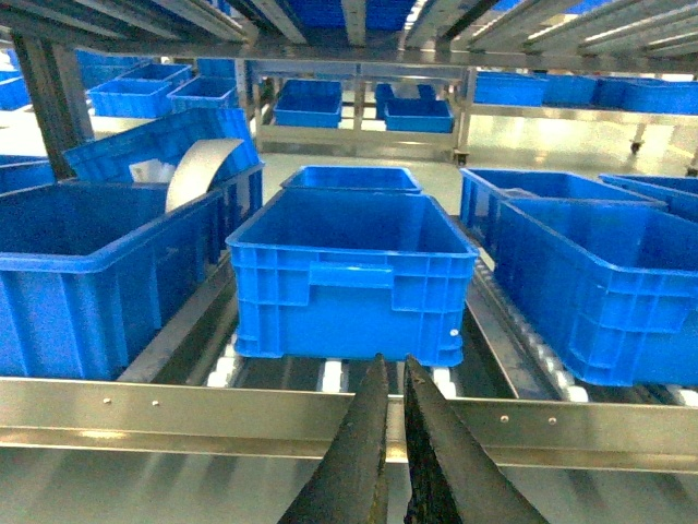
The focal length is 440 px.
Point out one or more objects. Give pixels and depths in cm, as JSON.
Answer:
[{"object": "curved grey sheet", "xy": [202, 175], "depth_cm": 86.4}]

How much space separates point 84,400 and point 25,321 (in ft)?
0.365

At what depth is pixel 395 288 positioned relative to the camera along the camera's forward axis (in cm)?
55.6

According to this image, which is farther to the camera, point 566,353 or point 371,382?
point 566,353

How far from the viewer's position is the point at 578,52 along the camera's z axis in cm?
115.8

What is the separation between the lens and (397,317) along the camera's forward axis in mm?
578

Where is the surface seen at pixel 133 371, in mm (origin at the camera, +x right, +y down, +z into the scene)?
(-274, 124, 534)

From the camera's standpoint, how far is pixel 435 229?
80.0 centimetres

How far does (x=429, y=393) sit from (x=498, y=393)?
0.528 m

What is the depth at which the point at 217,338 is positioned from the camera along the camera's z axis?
26.43 inches

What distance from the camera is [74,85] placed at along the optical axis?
3.626ft

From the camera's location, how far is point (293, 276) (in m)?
0.554

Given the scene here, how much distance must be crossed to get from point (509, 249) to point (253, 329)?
52.6cm

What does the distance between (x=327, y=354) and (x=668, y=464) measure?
1.474 ft

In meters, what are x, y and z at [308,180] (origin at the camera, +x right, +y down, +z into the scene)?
(-0.152, -0.281, 1.358)

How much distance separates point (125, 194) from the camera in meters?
0.911

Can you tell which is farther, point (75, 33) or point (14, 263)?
point (75, 33)

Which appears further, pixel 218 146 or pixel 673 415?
pixel 218 146
